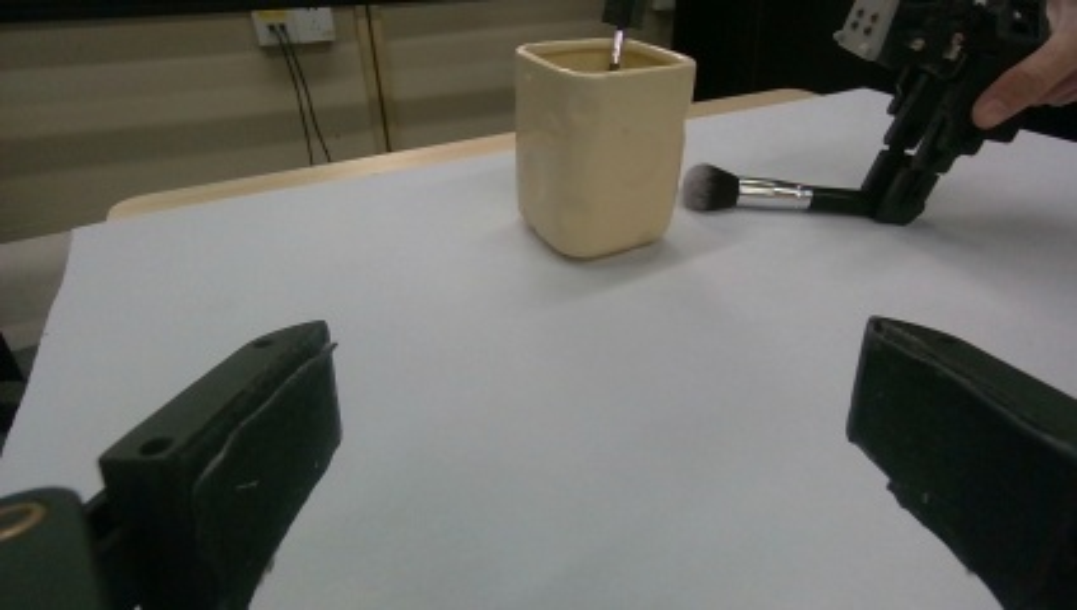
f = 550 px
How wide does the beige cup at (600, 118) measure? Use inches.
Answer:
3.8
From the camera's point of view, is the brush at (715, 191) or the beige cup at (600, 118) farther away?
Answer:
brush
The beige cup at (600, 118), length end to end? Use inches.
Answer:
5.3
